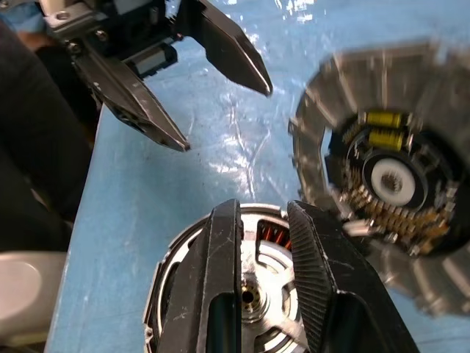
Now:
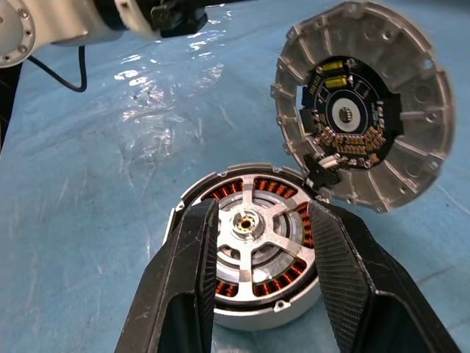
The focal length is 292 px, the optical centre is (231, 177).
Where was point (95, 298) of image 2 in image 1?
hidden
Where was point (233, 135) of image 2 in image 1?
hidden
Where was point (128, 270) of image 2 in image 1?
hidden
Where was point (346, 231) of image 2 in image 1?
on the gripper
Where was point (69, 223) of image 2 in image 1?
[172, 170]
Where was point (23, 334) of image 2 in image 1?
[122, 272]
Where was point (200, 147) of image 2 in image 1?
hidden
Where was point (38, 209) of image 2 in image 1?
[143, 144]
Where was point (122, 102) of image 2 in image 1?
hidden
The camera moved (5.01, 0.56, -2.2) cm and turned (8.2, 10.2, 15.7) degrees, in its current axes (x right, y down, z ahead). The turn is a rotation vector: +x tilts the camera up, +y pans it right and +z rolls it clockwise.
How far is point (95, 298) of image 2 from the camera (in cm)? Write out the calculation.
Match in image 1: hidden, so can't triangulate
Depth by eye ~ 17.7 cm
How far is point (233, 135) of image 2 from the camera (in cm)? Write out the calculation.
Match in image 1: hidden, so can't triangulate
Depth by eye ~ 27.1 cm
